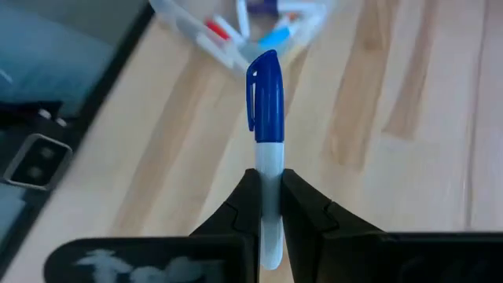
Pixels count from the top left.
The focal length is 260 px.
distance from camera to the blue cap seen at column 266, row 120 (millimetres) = 103
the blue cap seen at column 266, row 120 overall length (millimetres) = 38
